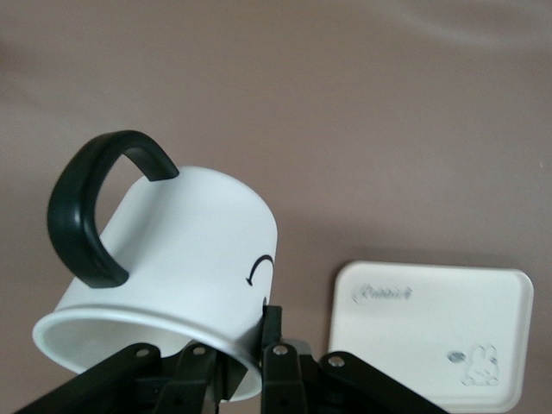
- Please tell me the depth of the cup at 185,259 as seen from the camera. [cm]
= 12.5
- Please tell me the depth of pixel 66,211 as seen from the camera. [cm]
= 9.8
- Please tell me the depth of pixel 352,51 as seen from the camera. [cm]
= 45.7
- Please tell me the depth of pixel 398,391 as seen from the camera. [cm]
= 9.6
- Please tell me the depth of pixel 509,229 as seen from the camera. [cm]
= 50.3
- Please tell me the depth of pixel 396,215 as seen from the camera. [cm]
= 47.9
